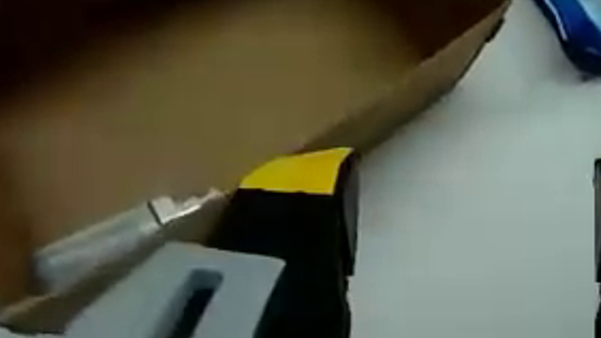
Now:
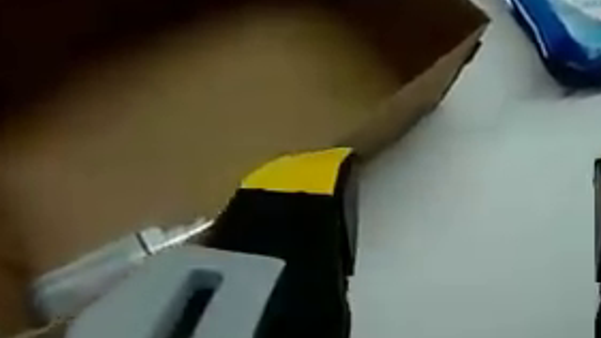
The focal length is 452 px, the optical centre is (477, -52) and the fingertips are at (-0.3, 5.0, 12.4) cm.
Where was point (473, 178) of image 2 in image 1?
[489, 158]
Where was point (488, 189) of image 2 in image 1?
[505, 169]
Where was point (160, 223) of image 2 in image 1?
[172, 193]
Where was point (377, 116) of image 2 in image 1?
[398, 89]
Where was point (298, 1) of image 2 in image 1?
out of view
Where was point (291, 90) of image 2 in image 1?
[312, 63]
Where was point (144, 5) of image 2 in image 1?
out of view
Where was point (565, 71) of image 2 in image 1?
[584, 56]
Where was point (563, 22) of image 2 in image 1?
[583, 6]
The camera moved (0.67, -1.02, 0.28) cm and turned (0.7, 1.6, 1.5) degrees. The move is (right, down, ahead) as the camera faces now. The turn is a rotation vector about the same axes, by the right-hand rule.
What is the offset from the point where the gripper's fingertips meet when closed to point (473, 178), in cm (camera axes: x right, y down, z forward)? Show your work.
Match in image 1: (489, 158)
Lens distortion: too large to triangulate
Estimated depth ≈ 25.2 cm
Right of the camera ≈ -0.2 cm
Down from the camera ≈ 14.1 cm
From the fingertips = (right, down, depth) − fingertips = (-0.2, 14.1, 25.2) − (-0.3, 5.0, 12.4) = (0.1, 9.1, 12.8) cm
Between the fingers? no
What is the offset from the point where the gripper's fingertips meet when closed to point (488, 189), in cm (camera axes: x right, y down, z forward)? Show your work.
Match in image 1: (505, 169)
Lens distortion: too large to triangulate
Estimated depth ≈ 24.9 cm
Right of the camera ≈ 0.7 cm
Down from the camera ≈ 14.7 cm
From the fingertips = (right, down, depth) − fingertips = (0.7, 14.7, 24.9) − (-0.3, 5.0, 12.4) = (1.0, 9.7, 12.5) cm
Between the fingers? no
